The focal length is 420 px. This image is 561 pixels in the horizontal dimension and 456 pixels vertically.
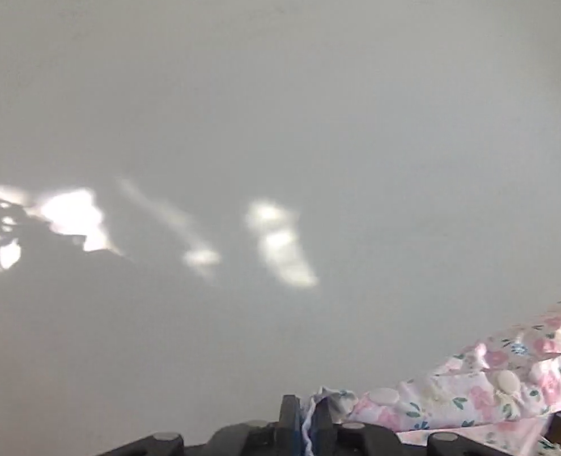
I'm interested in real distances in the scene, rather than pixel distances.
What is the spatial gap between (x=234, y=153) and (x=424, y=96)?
0.392 metres

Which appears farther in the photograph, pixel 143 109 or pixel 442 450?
pixel 143 109

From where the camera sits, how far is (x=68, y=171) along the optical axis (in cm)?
75.4

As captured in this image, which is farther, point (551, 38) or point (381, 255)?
point (551, 38)

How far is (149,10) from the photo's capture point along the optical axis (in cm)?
81.6

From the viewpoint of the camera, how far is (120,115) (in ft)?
2.537

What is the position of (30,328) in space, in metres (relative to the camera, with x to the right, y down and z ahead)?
(-0.492, 0.174, 0.703)

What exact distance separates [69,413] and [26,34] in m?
0.876

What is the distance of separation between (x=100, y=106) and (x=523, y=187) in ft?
2.850

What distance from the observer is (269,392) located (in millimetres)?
690

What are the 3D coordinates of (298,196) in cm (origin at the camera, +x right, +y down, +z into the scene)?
(3.2, -5.6, 75.2)

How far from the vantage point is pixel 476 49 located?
819mm

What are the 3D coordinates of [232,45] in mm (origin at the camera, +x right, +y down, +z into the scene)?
(-99, -377, 803)

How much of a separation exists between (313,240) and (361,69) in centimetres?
36.3

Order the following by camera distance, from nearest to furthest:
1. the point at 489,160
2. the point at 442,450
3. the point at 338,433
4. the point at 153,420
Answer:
the point at 442,450
the point at 338,433
the point at 153,420
the point at 489,160

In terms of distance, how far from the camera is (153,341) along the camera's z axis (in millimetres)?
704

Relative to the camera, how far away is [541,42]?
833 millimetres

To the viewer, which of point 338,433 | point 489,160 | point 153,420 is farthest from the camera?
point 489,160

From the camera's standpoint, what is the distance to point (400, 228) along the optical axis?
74.5 cm

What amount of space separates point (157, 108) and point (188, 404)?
55.6 cm

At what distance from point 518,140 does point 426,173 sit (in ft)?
0.799

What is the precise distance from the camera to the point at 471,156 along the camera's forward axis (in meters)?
0.772

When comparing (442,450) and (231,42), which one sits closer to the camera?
(442,450)
